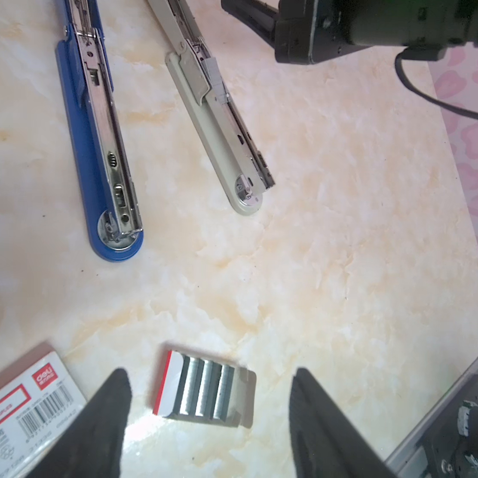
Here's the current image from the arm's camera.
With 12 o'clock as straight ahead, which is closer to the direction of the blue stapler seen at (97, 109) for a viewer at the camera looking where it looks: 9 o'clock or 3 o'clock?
9 o'clock
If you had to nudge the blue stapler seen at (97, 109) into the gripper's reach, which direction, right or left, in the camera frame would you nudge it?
Right
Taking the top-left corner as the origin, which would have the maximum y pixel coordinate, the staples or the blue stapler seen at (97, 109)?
The staples
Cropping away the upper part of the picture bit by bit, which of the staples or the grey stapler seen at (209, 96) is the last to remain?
The staples
